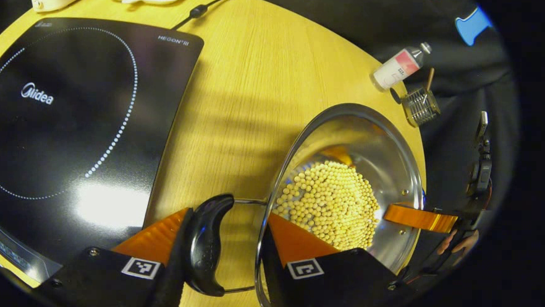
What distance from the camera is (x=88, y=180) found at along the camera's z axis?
0.089m

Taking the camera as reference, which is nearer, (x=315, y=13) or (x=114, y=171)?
(x=114, y=171)

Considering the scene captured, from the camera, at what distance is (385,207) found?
0.245 m

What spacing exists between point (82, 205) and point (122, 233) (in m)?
0.036

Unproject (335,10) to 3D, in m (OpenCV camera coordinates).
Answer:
(0.177, -0.361, 0.330)

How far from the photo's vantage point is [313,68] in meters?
0.298

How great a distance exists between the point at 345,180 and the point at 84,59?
315 millimetres

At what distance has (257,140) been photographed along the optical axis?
0.208m

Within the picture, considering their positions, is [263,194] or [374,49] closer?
[263,194]

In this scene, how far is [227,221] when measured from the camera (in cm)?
17.3

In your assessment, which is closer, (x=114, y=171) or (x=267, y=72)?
(x=114, y=171)

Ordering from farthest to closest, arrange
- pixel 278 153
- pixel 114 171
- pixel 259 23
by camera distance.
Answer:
pixel 259 23 > pixel 278 153 > pixel 114 171

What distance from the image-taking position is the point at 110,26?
10.9 cm

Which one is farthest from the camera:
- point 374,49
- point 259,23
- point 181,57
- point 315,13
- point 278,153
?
point 374,49

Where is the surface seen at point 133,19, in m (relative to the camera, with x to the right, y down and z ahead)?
(-0.190, -0.221, 0.167)

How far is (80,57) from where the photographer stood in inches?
3.58

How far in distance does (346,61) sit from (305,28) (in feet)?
0.388

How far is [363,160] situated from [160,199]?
0.770ft

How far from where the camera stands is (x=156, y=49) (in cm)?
13.3

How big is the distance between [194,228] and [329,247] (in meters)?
0.080

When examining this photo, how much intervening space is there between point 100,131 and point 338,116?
0.192m

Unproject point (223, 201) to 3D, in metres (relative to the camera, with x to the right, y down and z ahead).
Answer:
(-0.032, 0.038, 0.130)

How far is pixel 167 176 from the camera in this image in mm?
157
